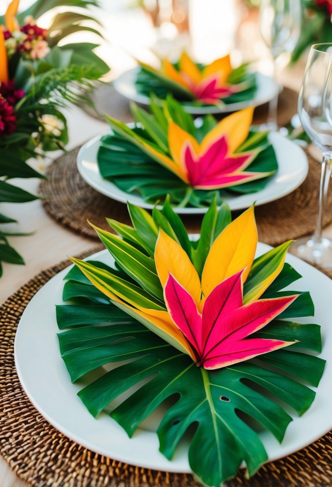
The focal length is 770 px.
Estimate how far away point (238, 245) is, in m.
0.675
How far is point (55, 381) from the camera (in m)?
0.629
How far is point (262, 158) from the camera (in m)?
0.953
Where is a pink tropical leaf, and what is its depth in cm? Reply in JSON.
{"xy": [223, 322], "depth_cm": 63.0}
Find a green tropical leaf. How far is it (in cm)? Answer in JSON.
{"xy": [118, 287], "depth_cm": 65.4}
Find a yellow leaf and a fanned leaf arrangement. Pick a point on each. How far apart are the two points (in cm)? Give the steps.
Yellow leaf: at (143, 315), depth ~ 62.4 cm
Fanned leaf arrangement: at (185, 155), depth ~ 90.0 cm
Gap in the image plane ~ 16.6 cm
Depth gap = 90.0 - 62.4 = 27.6 cm
Distance = sqrt(gap in the image plane**2 + depth gap**2) = sqrt(16.6**2 + 27.6**2) = 32.2 cm
